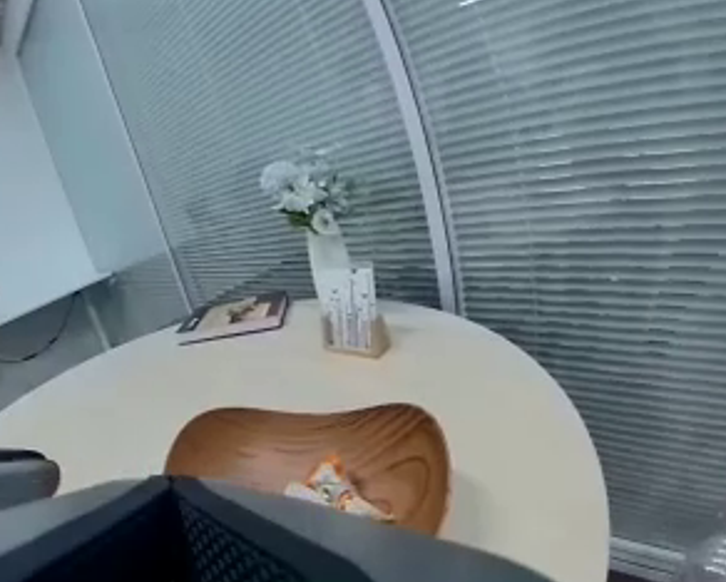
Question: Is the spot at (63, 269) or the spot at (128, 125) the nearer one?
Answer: spot at (128, 125)

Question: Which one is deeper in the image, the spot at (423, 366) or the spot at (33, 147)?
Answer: spot at (33, 147)

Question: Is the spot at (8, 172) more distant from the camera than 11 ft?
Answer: No.

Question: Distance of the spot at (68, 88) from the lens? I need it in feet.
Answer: 4.2

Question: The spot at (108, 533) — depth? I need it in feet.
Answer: 0.2

